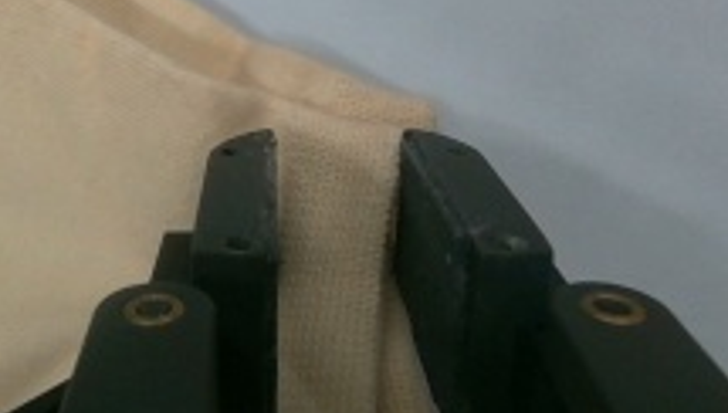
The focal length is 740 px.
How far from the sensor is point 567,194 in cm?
11.9

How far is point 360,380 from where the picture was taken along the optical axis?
0.094m

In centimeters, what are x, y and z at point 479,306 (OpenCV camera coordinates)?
(1.1, 1.0, 7.6)

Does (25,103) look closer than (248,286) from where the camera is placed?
No

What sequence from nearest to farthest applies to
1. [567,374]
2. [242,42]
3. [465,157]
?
1. [567,374]
2. [465,157]
3. [242,42]

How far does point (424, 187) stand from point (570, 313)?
2.3cm

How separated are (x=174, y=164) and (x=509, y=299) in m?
0.053

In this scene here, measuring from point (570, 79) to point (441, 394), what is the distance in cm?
6.2

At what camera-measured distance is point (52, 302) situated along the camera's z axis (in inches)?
4.00

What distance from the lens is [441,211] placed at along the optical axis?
8.3 cm

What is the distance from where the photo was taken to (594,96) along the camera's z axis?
12.2 cm

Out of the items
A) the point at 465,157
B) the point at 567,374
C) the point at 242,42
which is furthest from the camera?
the point at 242,42

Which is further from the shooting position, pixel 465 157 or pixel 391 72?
pixel 391 72

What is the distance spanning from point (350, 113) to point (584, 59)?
4.1 cm

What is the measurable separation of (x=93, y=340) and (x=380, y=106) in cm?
6.4

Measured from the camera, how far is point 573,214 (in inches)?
4.64

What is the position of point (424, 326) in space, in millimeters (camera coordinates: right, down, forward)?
(7, 14, 88)

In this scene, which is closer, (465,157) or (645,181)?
(465,157)

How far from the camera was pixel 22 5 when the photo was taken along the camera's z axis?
11.8 cm

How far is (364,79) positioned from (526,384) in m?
0.062

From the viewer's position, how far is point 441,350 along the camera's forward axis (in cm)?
8.3

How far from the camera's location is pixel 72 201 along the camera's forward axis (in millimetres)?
106

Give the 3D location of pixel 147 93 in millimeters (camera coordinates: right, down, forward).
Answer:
(-34, -18, 110)
